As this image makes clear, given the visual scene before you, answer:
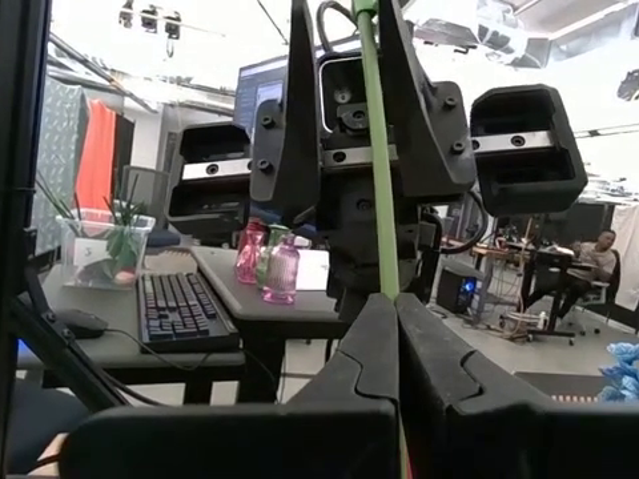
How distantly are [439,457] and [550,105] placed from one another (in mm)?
167

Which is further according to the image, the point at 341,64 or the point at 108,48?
the point at 108,48

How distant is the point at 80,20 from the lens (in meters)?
4.715

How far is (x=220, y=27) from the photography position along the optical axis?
4.864 m

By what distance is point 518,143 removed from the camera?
0.590ft

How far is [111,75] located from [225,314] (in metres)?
4.963

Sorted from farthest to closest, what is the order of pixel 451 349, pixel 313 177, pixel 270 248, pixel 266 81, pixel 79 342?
pixel 266 81
pixel 270 248
pixel 79 342
pixel 313 177
pixel 451 349

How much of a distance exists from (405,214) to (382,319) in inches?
4.76

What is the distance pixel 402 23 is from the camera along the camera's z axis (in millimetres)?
134

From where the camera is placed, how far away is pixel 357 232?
0.198m

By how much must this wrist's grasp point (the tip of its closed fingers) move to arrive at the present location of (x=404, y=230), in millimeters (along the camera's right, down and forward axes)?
(23, -23, 102)

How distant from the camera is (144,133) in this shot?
5070mm

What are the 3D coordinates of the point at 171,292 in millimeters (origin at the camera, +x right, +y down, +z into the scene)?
(-317, 113, 948)

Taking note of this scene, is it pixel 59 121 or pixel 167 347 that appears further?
pixel 59 121

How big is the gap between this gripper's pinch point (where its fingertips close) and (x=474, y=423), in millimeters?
56

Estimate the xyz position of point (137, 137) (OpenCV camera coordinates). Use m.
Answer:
(-2.072, -1.168, 5.076)

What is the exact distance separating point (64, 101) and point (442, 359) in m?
4.209

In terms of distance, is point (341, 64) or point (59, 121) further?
point (59, 121)

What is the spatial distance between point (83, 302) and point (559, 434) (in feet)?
3.238

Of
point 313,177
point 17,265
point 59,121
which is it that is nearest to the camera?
point 313,177

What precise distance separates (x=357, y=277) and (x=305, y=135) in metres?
0.078

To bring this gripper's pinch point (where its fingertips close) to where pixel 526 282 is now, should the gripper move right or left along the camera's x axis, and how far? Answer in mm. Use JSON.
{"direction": "right", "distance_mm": 2184}

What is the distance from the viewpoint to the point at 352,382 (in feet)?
0.204

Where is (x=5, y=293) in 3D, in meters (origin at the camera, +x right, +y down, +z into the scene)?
(-0.263, 0.045, 0.378)

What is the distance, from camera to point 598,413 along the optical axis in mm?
32

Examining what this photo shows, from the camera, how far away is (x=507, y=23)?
429.1 cm

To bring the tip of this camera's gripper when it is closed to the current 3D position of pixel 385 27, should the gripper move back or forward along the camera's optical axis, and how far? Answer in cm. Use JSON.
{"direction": "forward", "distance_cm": 2.2}
